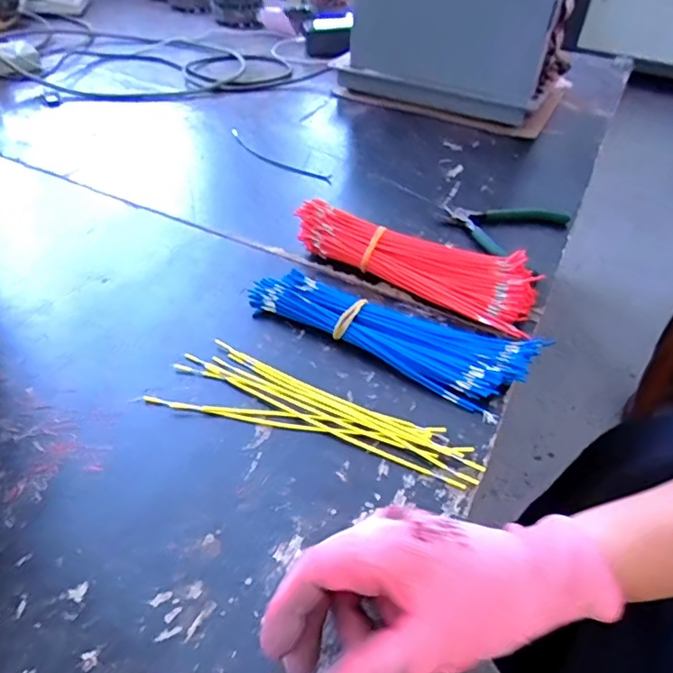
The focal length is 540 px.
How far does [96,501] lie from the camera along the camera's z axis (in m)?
0.373

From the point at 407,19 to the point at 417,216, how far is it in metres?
0.517

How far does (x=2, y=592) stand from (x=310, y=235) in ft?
1.278

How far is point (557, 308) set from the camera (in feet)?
4.142

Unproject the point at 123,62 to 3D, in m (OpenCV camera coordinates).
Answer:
(-0.392, -0.503, 0.988)

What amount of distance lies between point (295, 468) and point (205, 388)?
11.0 centimetres

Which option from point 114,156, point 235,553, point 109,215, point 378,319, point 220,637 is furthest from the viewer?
point 114,156

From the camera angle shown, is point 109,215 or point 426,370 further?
point 109,215

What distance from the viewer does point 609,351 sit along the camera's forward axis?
4.110 ft

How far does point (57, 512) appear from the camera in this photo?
1.202 ft

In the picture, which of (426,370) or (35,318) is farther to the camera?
(35,318)

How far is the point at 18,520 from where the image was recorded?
0.361 meters

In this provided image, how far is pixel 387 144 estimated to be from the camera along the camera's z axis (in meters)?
0.773

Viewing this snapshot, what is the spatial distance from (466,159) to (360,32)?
46.7 centimetres

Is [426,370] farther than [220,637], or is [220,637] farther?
[426,370]

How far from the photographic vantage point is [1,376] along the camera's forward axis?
1.488 feet

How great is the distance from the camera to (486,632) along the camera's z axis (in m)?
0.237

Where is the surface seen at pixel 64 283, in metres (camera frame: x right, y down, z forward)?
(-0.271, -0.053, 0.537)

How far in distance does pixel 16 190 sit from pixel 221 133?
284 mm

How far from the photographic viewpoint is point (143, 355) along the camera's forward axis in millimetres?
468

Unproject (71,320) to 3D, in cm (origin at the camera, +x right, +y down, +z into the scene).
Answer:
(-24.7, -1.5, 50.2)

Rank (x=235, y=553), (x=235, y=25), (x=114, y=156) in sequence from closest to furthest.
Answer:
(x=235, y=553) < (x=114, y=156) < (x=235, y=25)

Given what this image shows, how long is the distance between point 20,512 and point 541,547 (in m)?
0.332
